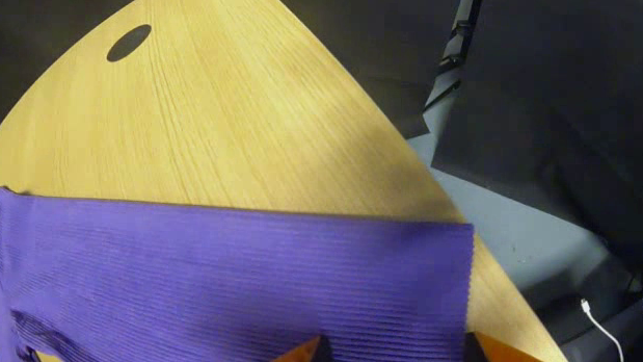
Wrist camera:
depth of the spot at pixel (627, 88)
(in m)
0.35 m from the camera.
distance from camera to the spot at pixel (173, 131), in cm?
Estimated at 20 cm.
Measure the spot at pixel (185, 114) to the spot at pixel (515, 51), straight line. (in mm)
Best guess: 603 mm.
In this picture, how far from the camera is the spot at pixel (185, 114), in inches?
That's 8 in.
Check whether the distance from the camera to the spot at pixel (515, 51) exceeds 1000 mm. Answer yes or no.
no
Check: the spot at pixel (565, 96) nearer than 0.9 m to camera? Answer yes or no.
yes
